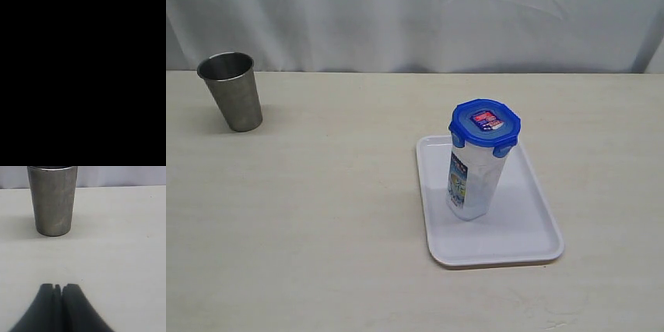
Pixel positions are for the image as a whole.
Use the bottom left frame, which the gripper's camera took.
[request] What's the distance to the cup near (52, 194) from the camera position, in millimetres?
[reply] 466 millimetres, roughly.
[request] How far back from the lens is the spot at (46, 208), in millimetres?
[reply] 483 millimetres or so.
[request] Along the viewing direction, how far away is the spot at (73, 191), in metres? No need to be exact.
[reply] About 0.49 metres from the camera.
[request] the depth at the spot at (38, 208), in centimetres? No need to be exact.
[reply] It's 49 centimetres away.
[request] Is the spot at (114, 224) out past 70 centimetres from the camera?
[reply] No.
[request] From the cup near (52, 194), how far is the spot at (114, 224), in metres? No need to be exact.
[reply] It's about 0.14 metres.
